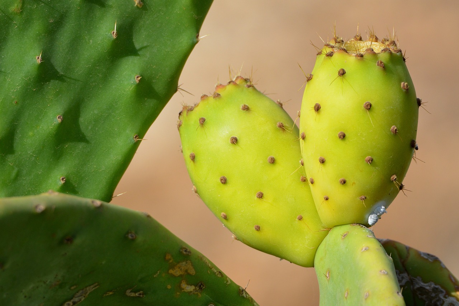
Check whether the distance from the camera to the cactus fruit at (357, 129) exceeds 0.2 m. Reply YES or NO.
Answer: YES
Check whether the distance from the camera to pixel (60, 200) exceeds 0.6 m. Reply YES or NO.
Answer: NO
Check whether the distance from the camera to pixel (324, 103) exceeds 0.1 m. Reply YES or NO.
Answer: YES
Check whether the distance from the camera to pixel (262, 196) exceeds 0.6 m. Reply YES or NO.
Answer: NO
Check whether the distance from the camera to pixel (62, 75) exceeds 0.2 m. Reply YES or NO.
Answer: YES
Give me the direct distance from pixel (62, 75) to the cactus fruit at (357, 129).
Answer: The distance is about 0.139 m.
